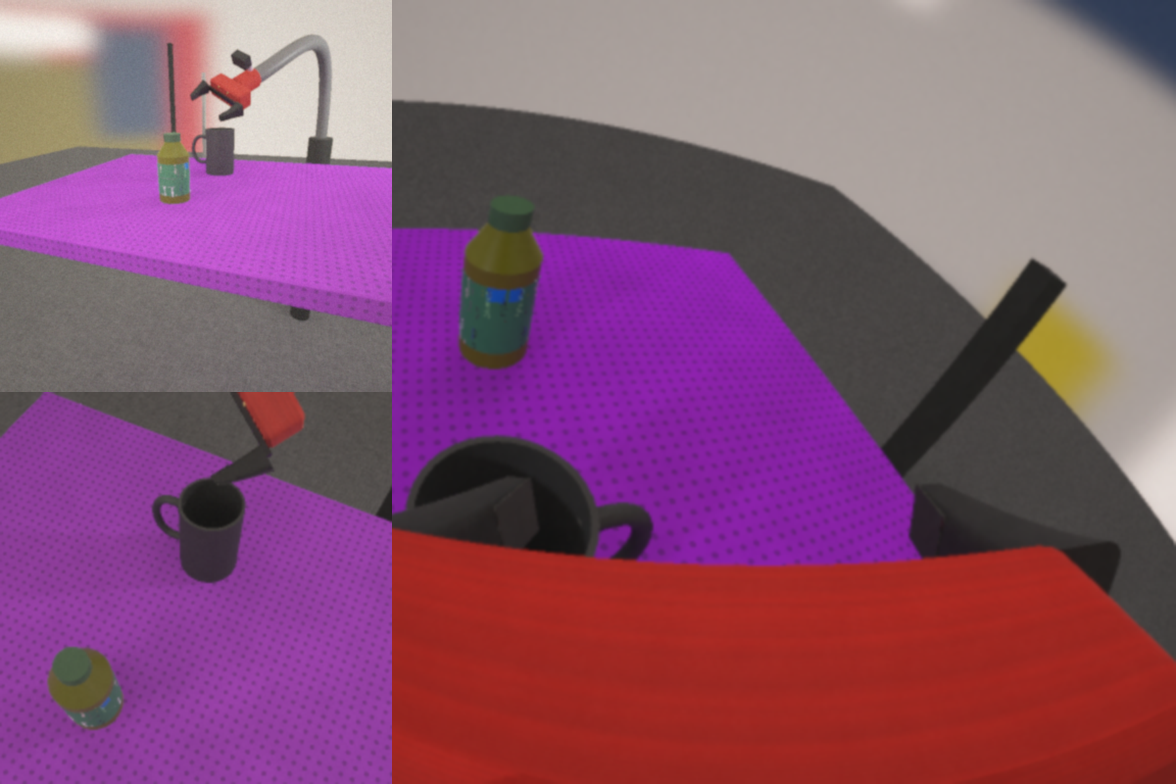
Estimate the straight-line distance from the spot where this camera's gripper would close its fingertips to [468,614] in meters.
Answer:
0.087

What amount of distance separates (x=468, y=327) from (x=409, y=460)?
0.104 metres

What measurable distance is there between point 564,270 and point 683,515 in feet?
0.946

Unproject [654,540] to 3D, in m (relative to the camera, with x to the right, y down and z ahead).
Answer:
(-0.079, 0.091, 0.275)

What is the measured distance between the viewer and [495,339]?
288 mm

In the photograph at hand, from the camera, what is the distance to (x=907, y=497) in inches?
16.62

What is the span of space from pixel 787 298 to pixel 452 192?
1.930 metres

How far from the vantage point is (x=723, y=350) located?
0.457 metres

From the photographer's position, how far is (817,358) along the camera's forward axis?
2258 mm

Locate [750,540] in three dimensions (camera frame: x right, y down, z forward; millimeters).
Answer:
(-22, 100, 309)

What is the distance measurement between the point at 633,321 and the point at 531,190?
2.459 m

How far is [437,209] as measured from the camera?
1.731 metres

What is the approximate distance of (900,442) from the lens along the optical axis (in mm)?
1635

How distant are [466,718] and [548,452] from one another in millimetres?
151

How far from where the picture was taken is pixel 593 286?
434 mm

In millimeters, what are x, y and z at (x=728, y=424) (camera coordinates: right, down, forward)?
(-46, 26, 384)

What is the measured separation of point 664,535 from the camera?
0.921 feet

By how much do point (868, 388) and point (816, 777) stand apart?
228.3 centimetres

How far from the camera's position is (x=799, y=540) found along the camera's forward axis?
329 millimetres
